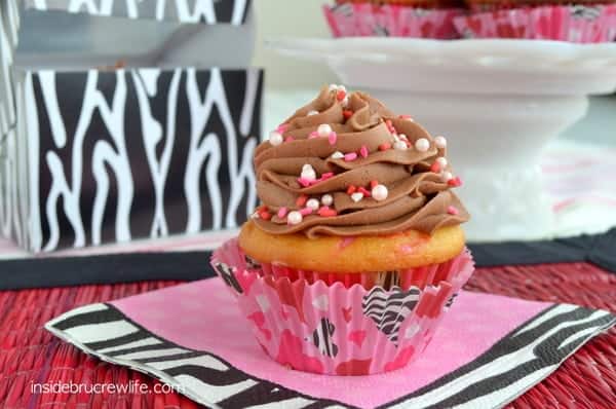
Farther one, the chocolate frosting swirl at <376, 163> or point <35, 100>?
point <35, 100>
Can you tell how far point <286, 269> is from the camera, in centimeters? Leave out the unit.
38.0
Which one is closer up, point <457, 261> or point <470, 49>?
point <457, 261>
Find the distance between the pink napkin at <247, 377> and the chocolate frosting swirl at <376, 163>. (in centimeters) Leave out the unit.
7.3
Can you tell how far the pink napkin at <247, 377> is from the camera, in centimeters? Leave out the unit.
36.1
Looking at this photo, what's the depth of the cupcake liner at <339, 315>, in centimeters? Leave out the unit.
37.0
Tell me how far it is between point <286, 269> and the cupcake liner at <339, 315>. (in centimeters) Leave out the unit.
2.2
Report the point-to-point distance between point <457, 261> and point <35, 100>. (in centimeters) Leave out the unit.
19.2
